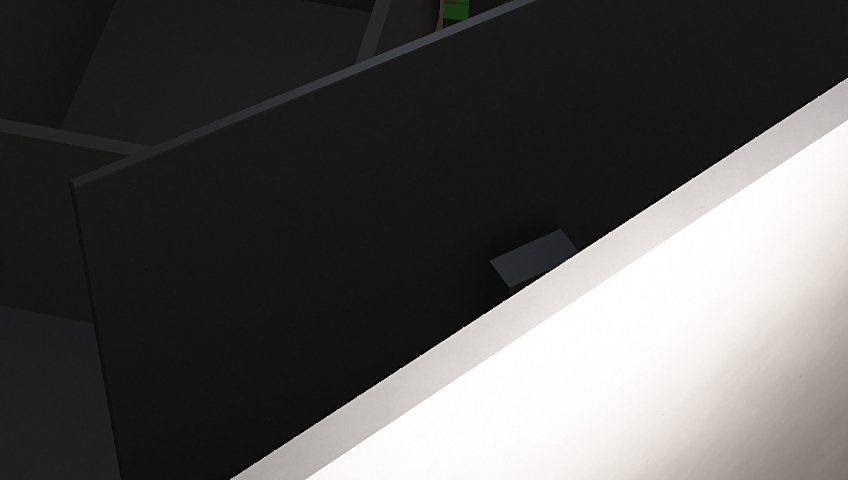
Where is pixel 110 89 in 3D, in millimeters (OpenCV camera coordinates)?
(-274, -132, 1788)

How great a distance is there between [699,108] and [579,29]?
165 millimetres

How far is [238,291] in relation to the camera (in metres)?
1.21

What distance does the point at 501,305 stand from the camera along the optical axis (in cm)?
94.3

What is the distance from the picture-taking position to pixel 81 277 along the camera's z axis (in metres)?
1.59

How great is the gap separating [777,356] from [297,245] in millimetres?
287

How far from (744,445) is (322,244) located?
11.13 inches

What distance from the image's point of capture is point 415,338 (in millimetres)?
1354

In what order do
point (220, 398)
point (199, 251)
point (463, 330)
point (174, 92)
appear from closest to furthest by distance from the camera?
point (463, 330) < point (199, 251) < point (220, 398) < point (174, 92)

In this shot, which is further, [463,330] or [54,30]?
[54,30]

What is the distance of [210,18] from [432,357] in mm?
974

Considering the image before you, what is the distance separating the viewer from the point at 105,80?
1794 millimetres

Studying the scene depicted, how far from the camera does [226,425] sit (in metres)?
1.31

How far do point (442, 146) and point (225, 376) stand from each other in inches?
7.91

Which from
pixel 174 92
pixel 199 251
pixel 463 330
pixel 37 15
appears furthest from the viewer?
pixel 174 92

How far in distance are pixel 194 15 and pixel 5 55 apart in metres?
0.29

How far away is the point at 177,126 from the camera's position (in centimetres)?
176.3

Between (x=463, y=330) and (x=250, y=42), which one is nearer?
(x=463, y=330)

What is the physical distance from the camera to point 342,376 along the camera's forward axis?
4.394 ft

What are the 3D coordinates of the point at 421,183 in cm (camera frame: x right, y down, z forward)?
(-0.2, -3.4, 122.9)

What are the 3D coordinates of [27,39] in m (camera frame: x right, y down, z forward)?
(-0.316, -0.160, 1.630)

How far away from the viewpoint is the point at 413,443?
36.62 inches
